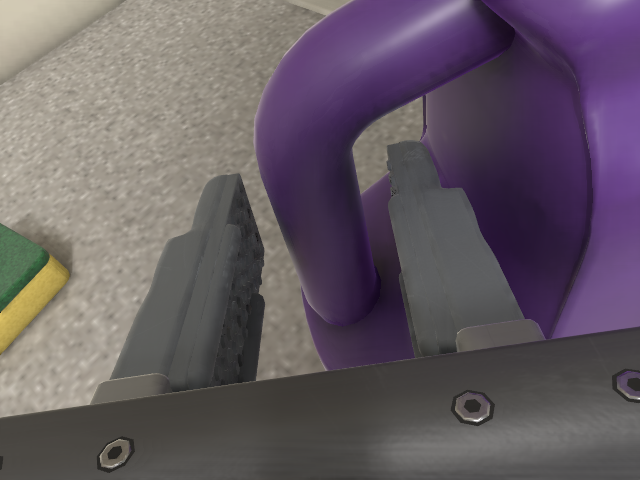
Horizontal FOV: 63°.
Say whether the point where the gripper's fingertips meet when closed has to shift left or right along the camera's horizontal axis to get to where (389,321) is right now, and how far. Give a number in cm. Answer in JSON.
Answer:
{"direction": "right", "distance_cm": 2.1}

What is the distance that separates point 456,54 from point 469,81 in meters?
0.027

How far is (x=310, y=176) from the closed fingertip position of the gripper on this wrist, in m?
0.039

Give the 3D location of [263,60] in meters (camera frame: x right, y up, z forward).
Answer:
(-0.050, 0.160, 0.467)

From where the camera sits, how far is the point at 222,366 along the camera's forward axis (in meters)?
0.105

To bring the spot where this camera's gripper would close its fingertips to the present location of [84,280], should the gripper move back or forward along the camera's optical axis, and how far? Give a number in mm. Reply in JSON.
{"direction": "forward", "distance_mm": 207}

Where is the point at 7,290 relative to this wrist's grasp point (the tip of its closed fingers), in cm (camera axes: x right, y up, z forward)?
(-19.4, -4.3, 17.2)

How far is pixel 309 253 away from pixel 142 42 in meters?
0.466

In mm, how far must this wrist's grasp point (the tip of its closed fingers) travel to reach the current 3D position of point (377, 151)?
235

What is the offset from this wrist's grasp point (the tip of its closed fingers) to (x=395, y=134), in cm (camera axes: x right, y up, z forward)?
(5.5, 6.6, 23.2)

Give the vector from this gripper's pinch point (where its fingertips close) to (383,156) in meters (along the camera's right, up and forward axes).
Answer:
(0.045, 0.048, 0.221)

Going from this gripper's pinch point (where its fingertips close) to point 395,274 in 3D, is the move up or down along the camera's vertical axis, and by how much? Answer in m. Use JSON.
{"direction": "down", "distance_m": 0.023}

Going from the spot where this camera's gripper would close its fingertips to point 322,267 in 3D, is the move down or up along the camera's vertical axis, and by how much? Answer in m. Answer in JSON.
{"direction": "down", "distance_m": 0.019}

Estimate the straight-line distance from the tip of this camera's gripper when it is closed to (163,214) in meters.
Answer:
0.256

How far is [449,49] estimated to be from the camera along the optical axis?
9.7cm

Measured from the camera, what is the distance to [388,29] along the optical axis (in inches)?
3.76

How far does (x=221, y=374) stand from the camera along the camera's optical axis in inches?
4.02

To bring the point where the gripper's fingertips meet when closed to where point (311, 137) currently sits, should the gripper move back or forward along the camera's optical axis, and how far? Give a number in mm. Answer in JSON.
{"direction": "back", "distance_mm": 47}

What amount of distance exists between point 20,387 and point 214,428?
0.315 meters

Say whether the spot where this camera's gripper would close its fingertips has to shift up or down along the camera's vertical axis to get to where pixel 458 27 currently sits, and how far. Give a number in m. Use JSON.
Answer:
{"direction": "up", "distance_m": 0.027}
